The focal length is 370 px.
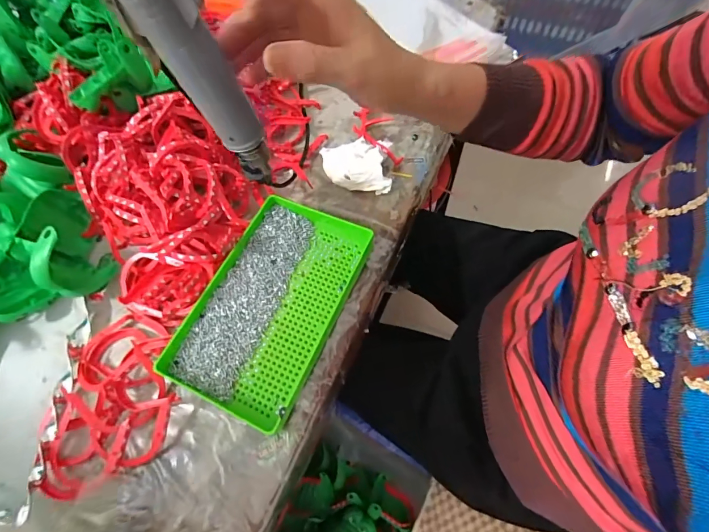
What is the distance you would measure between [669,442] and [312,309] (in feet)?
1.05

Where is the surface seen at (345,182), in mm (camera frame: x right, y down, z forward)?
(-12, -115, 508)

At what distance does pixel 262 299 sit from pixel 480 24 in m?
0.63

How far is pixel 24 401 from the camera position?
41.2cm

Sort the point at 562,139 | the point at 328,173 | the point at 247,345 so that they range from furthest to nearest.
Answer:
the point at 328,173 > the point at 247,345 > the point at 562,139

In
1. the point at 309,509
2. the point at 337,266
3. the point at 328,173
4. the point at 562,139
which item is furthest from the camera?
the point at 309,509

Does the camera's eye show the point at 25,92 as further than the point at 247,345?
Yes

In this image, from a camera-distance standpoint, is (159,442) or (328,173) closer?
(159,442)

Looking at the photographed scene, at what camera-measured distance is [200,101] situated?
244 millimetres

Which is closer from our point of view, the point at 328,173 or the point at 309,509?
the point at 328,173

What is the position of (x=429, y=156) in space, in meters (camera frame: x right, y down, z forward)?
(0.108, -0.158, 0.528)

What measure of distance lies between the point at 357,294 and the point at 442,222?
0.27 meters

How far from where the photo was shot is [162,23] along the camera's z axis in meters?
0.19

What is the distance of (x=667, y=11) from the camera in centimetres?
113.6

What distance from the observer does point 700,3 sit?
1084mm

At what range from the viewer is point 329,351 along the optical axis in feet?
1.38

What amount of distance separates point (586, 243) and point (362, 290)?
0.24 metres

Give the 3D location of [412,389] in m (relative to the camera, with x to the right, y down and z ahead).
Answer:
(0.085, 0.182, 0.537)

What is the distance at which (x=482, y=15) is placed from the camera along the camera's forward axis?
2.199ft

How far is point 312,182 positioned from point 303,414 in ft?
1.02

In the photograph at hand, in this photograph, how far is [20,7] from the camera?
0.69m

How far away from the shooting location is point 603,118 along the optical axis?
336 millimetres

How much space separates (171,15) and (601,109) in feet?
1.15
